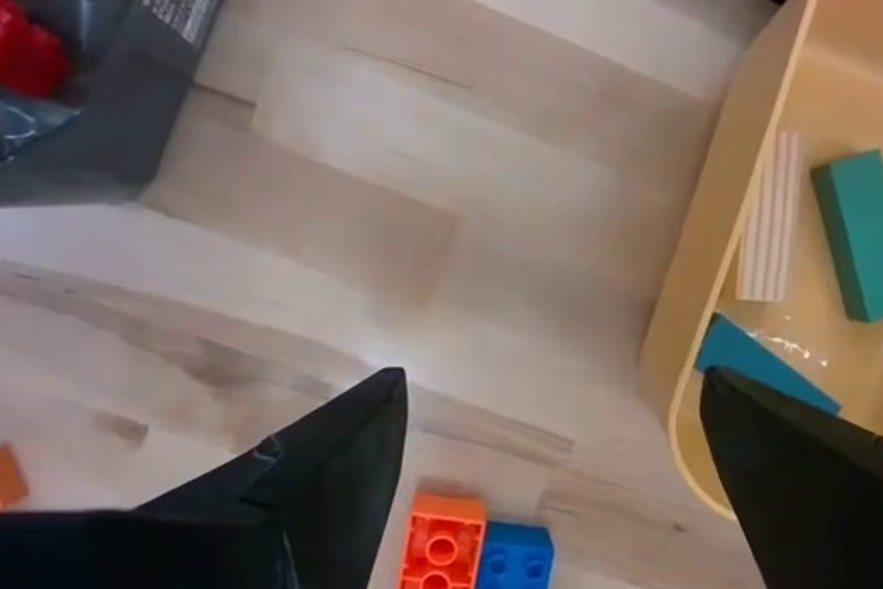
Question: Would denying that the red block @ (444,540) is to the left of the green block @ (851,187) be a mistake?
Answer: Yes.

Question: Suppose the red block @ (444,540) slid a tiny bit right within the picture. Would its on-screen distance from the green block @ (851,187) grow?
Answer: No.

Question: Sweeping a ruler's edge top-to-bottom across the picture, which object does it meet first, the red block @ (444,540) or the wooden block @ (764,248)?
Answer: The wooden block.

